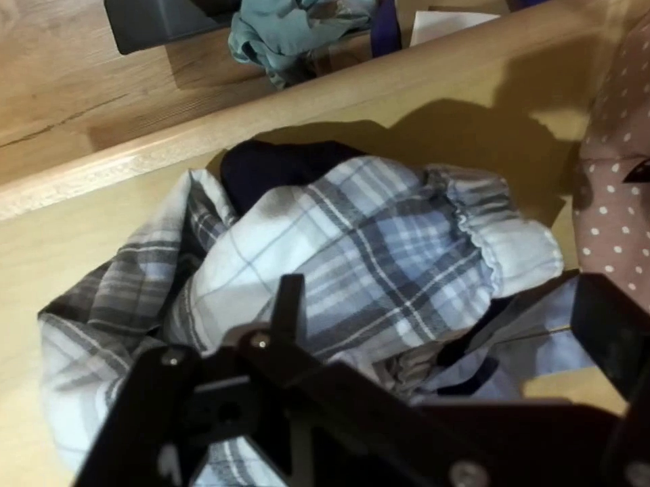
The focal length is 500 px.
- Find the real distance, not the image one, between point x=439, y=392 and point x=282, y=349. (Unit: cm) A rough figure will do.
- about 20 centimetres
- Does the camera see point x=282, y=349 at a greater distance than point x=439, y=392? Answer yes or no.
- no
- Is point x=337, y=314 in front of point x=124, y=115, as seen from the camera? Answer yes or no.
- yes
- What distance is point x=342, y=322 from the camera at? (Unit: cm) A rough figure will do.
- about 21 centimetres
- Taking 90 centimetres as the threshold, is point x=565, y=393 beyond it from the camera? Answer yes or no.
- no
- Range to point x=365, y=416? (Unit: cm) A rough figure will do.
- about 8 centimetres
